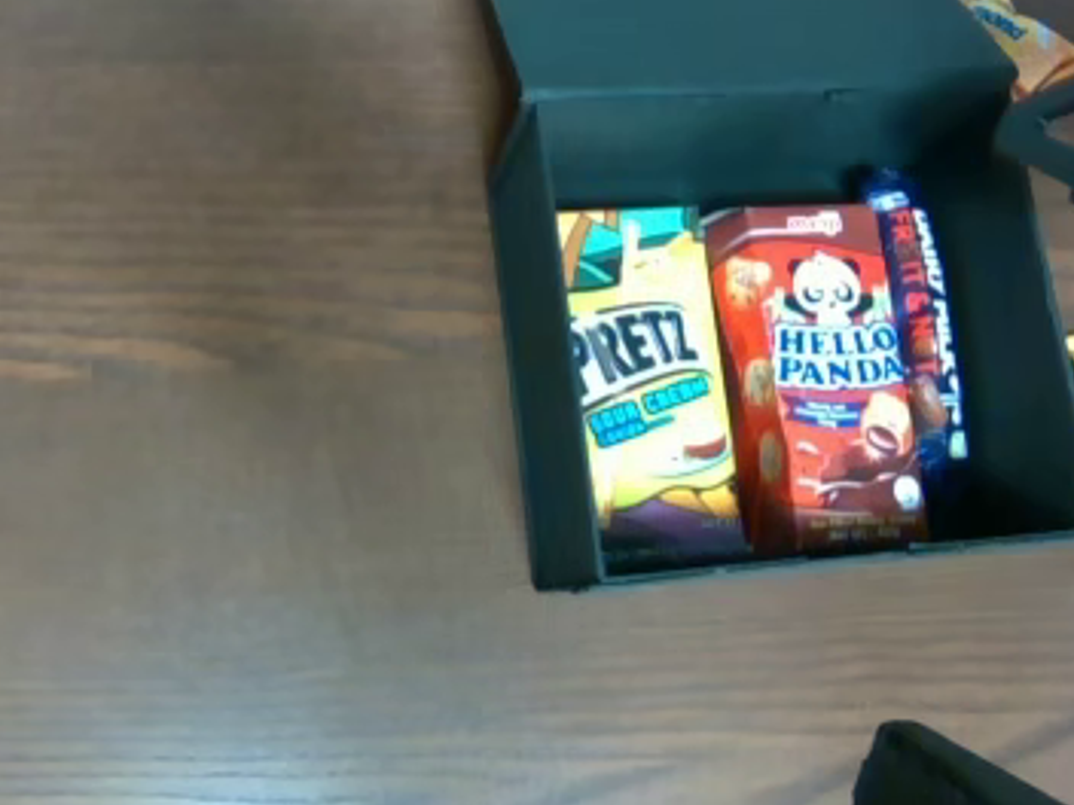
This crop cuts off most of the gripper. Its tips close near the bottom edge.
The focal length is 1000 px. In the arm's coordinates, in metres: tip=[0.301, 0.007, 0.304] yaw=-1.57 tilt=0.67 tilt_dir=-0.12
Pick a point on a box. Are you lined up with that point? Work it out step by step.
Box: at (746, 53)
Where the gripper would land, going straight down: (311, 665)
Offset right in the image ≈ 0.162 m
Offset up in the image ≈ 0.238 m
Image right, in the arm's axes = (cos(yaw), sin(yaw)) = (cos(-1.57), sin(-1.57)) = (0.001, -1.000)
Image up, in the arm's axes = (-sin(yaw), cos(yaw)) = (1.000, 0.001)
Move = offset right × image right + offset up × image up = 0.162 × (0.001, -1.000) + 0.238 × (1.000, 0.001) = (0.238, -0.162) m
Target = tip + move = (0.301, 0.007) + (0.238, -0.162) = (0.539, -0.155) m
Length of the move = √(0.238² + (-0.162)²) = 0.288 m
Lined up (within 0.02 m)? 0.288 ≥ 0.02, so no
